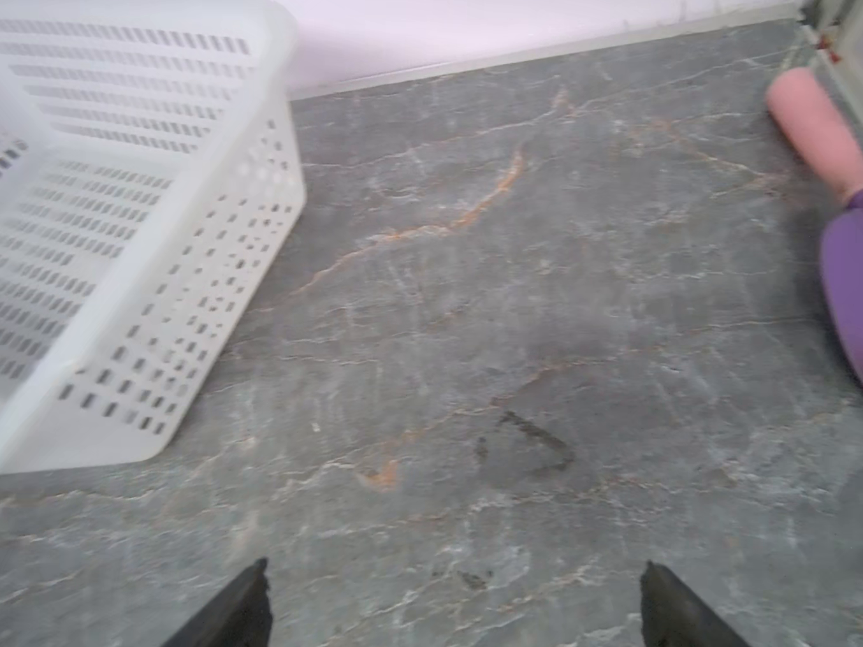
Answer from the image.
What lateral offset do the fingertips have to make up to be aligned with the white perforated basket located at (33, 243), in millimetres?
340 left
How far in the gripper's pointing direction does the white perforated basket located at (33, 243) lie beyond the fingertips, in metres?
0.283
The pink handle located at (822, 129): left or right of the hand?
right
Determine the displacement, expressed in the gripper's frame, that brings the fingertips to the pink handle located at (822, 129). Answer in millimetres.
214 right; 86 up; 213 forward
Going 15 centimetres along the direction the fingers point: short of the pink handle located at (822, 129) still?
Yes.
